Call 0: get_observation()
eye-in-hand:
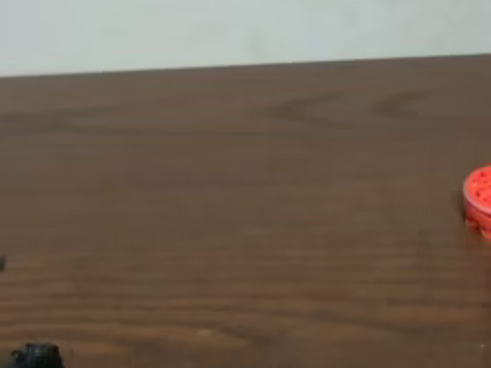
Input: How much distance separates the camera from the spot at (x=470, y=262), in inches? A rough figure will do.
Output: 14 inches
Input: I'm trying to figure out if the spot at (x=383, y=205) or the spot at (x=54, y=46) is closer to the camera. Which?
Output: The spot at (x=383, y=205)
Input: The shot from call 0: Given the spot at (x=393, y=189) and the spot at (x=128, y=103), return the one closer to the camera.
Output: The spot at (x=393, y=189)
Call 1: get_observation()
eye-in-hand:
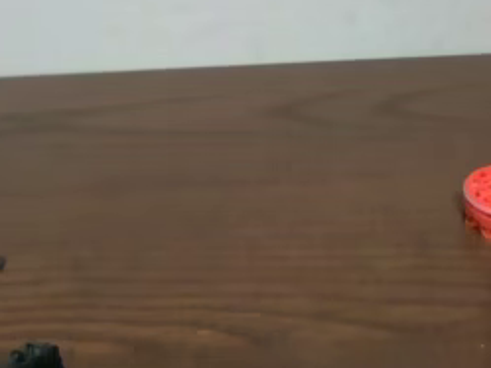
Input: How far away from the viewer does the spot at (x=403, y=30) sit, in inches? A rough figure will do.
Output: 23 inches
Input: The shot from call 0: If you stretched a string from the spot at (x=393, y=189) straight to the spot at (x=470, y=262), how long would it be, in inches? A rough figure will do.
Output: 3 inches
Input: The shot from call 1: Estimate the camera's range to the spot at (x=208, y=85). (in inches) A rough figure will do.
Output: 23 inches
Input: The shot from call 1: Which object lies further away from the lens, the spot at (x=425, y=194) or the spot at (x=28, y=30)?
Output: The spot at (x=28, y=30)
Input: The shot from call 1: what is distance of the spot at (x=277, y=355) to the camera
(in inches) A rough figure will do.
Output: 13 inches
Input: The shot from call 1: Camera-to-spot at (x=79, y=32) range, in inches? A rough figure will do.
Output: 25 inches
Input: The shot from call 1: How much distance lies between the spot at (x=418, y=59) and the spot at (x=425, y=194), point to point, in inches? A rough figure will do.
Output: 9 inches
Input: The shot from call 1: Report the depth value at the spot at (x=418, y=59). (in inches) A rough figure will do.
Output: 23 inches
